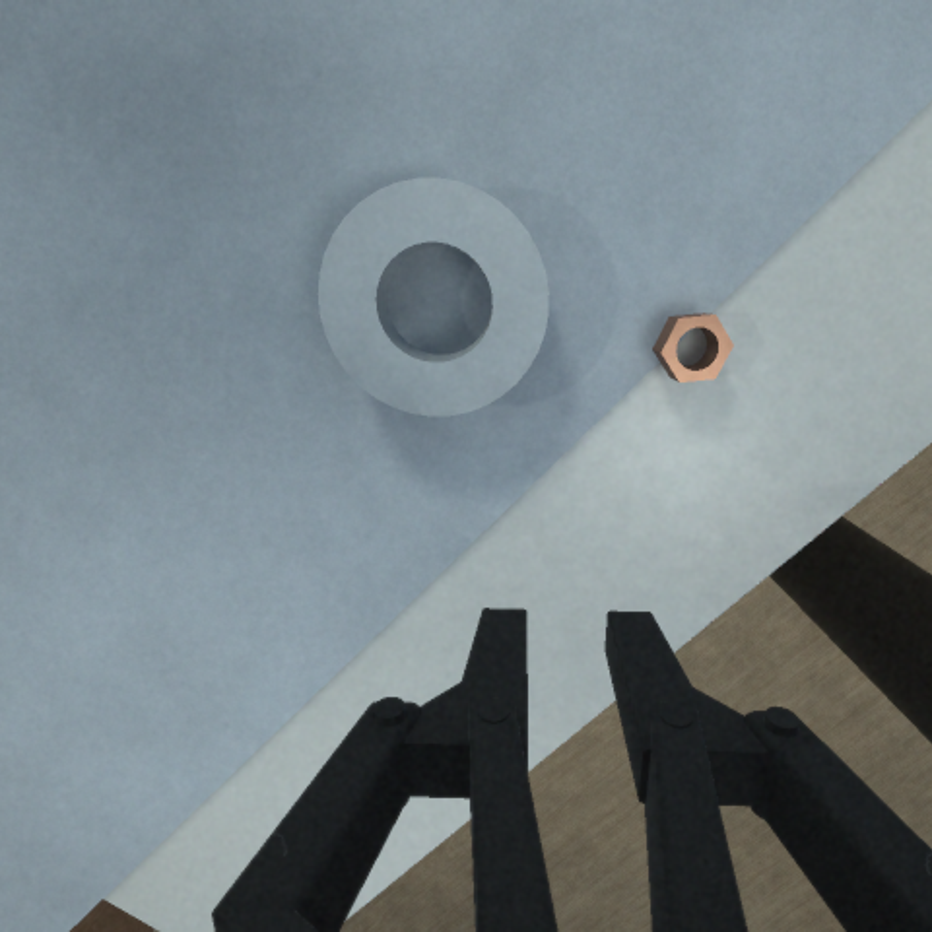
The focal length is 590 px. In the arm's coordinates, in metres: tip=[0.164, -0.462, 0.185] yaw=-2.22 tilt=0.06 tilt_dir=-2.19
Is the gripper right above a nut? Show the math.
Nut: pixel (711, 352)
Going straight down, the gripper lands at: (533, 488)
Error right in the picture ≈ 0.054 m
Error up in the picture ≈ 0.047 m
Picture right, in the arm's axes = (cos(yaw), sin(yaw)) = (cos(-2.22), sin(-2.22)) = (-0.605, -0.797)
Picture up, in the arm's axes = (-sin(yaw), cos(yaw)) = (0.797, -0.605)
Move = error right × picture right + error up × picture up = 0.054 × (-0.605, -0.797) + 0.047 × (0.797, -0.605) = (0.005, -0.071) m
New position = tip + move = (0.164, -0.462) + (0.005, -0.071) = (0.169, -0.533) m
Distance to move = √(0.005² + (-0.071)²) = 0.071 m
Lined up (within 0.02 m)? 0.071 ≥ 0.02, so no
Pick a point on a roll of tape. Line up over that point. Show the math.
Roll of tape: pixel (367, 294)
Going straight down, the gripper lands at: (533, 488)
Error right in the picture ≈ -0.049 m
Error up in the picture ≈ 0.063 m
Picture right, in the arm's axes = (cos(yaw), sin(yaw)) = (cos(-2.22), sin(-2.22)) = (-0.605, -0.797)
Picture up, in the arm's axes = (-sin(yaw), cos(yaw)) = (0.797, -0.605)
Move = error right × picture right + error up × picture up = -0.049 × (-0.605, -0.797) + 0.063 × (0.797, -0.605) = (0.080, 0.001) m
New position = tip + move = (0.164, -0.462) + (0.080, 0.001) = (0.244, -0.461) m
Distance to move = √(0.080² + 0.001²) = 0.080 m
Lined up before the move (within 0.02 m)? 0.080 ≥ 0.02, so no
